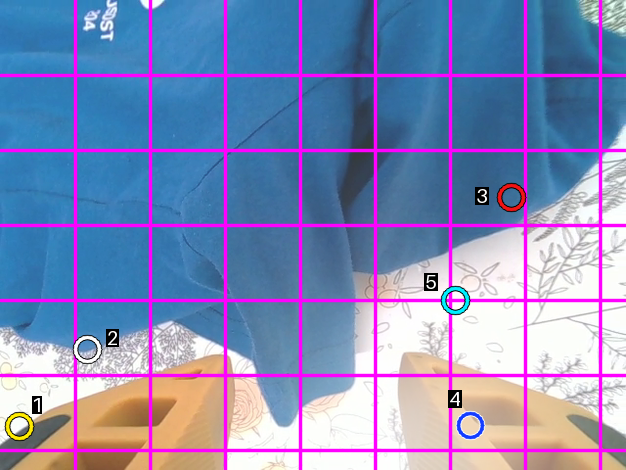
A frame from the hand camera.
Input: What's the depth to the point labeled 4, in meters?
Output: It's roughly 0.06 m from the lens.
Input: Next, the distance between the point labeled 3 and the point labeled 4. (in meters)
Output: ~0.11 m
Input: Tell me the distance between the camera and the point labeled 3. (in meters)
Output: I'd estimate 0.15 m.
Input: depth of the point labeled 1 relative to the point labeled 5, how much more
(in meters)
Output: That's about 0.04 m.
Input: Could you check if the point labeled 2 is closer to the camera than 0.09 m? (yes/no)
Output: No
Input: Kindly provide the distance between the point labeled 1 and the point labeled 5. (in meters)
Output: roughly 0.25 m
